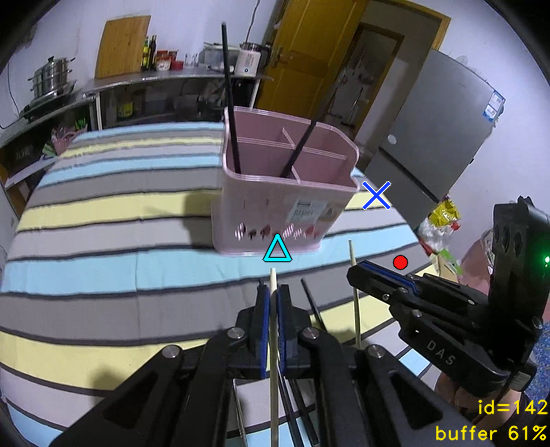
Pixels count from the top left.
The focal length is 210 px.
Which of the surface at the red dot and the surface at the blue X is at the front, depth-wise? Weighing the surface at the red dot against the surface at the blue X for camera distance, the nearer is the surface at the red dot.
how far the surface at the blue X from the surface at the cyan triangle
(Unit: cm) In the real scene, the surface at the blue X and the surface at the cyan triangle are separated by 30.0 cm, point to point.
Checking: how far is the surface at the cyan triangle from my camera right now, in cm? The surface at the cyan triangle sits 25.9 cm from the camera.
